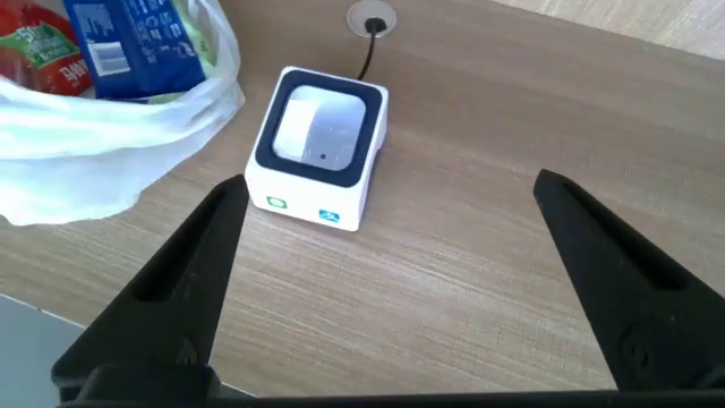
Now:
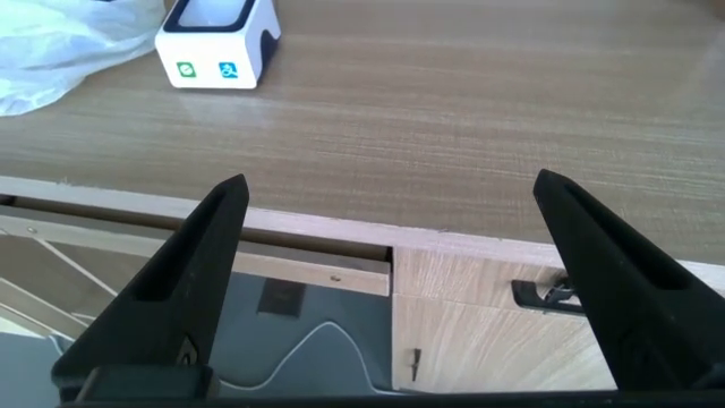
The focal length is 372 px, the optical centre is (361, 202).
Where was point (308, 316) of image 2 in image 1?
hidden
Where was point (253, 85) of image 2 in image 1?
[355, 228]
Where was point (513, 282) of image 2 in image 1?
out of view
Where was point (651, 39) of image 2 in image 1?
out of view
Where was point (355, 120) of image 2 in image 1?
[470, 309]
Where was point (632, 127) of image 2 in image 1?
out of view
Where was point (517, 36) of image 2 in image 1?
[668, 192]
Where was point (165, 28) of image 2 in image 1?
[258, 159]
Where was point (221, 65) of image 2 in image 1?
[322, 211]
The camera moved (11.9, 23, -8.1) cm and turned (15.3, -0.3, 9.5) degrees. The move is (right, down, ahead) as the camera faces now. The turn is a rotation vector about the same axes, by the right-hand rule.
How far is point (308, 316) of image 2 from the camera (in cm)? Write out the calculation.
In image 1: hidden, so can't triangulate
Depth by eye: about 101.4 cm
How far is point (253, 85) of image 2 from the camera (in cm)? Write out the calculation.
In image 1: (355, 228)
Lens distortion: small
Corrected for the turn = (355, 228) rotated by (-15.3, 0.3, -9.5) degrees = (370, 332)
Parallax in y = 332 - 85 = 247 px
Pixels from centre = 332 - 202 = 130 px
Depth = (focal length * move down - pixels from centre * move ahead) / parallax = (372 * 23 - 130 * (-8.1)) / 247 = (8556 - (-1053)) / 247 = 9609 / 247 = 38.9 cm
